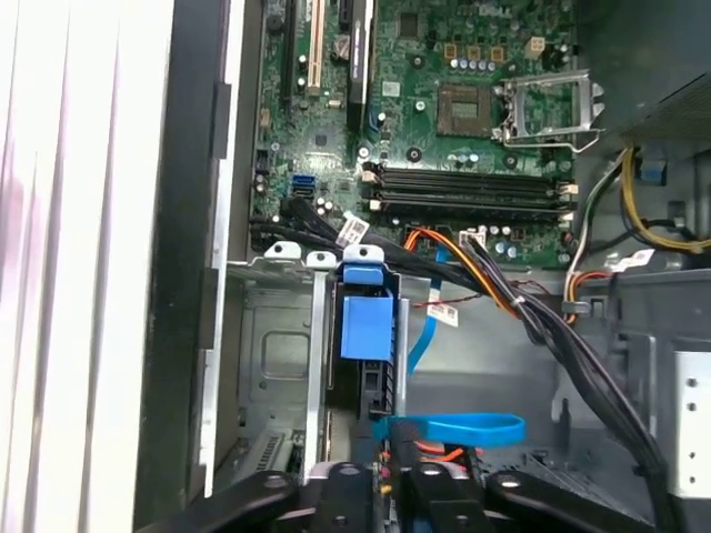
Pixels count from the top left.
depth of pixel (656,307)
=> Its depth is about 244 millimeters.
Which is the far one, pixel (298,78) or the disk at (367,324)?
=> My answer is pixel (298,78).
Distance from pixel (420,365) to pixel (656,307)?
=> Somewhere around 163 millimeters.
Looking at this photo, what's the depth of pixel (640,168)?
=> It's 352 millimeters away.
